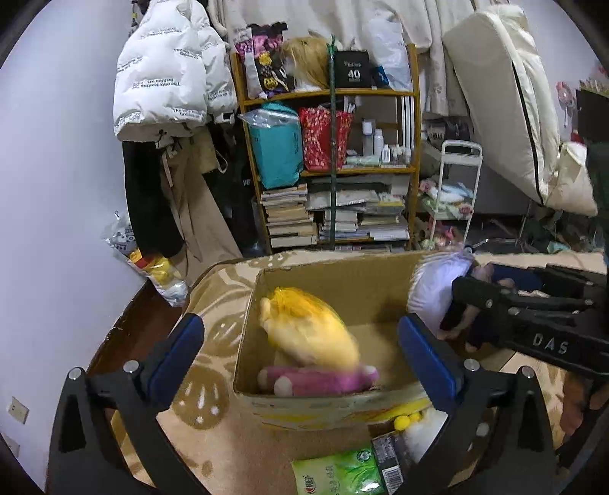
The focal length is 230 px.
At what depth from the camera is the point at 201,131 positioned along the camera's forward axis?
779mm

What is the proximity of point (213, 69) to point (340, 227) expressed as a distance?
2.661 feet

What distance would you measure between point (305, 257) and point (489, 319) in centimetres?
36.3

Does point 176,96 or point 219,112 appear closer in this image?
point 176,96

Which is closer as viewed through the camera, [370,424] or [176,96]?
[370,424]

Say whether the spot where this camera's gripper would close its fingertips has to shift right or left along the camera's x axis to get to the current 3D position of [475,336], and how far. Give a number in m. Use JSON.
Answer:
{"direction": "right", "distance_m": 0.139}

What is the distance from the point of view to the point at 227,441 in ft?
0.596

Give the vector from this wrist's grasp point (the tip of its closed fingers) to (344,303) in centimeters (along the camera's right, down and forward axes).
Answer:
(5.1, 3.1, 13.9)

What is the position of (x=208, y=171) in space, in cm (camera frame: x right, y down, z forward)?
(-36.6, -30.4, 84.6)

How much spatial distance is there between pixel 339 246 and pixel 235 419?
3.099ft

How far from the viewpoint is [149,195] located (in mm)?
683

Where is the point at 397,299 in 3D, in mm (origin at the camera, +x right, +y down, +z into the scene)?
(118, 64, 267)

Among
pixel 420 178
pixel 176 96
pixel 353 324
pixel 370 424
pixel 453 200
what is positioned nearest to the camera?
pixel 370 424

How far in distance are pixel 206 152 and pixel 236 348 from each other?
784 mm

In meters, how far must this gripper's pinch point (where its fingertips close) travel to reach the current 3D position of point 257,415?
0.109

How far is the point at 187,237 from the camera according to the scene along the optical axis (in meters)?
0.889

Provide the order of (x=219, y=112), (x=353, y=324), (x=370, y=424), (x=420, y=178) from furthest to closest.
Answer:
(x=420, y=178)
(x=219, y=112)
(x=353, y=324)
(x=370, y=424)

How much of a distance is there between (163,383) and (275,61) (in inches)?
37.78

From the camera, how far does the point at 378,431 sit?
0.564ft

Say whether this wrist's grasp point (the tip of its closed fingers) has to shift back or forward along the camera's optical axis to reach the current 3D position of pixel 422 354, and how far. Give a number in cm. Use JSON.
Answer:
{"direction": "back", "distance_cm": 5.2}

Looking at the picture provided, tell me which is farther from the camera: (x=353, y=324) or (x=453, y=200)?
(x=453, y=200)

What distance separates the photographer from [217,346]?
298 mm

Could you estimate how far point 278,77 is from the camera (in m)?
0.715

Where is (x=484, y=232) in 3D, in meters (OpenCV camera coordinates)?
(1.074, -0.090, 1.066)

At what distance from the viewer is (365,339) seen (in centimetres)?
27.5

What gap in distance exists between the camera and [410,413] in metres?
0.165

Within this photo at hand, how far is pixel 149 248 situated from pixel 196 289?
0.453 metres
